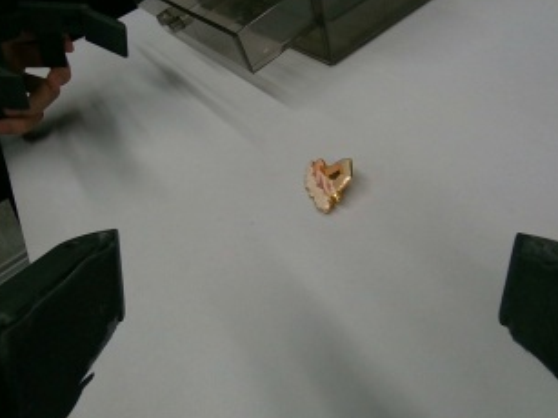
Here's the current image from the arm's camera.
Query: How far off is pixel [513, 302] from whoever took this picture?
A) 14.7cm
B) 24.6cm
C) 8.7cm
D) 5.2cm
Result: C
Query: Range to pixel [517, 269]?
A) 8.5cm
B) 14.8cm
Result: A
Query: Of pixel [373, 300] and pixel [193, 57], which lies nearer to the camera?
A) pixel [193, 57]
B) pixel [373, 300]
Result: B
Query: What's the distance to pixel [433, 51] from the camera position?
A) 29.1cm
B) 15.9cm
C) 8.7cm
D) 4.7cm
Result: A
